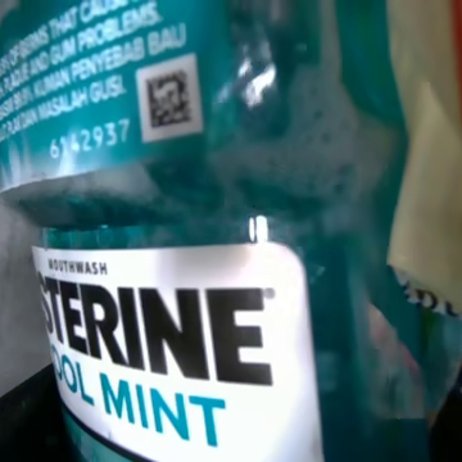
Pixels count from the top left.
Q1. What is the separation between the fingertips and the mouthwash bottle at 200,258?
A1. About 0.05 meters.

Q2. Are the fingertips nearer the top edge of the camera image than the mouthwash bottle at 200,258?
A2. No.

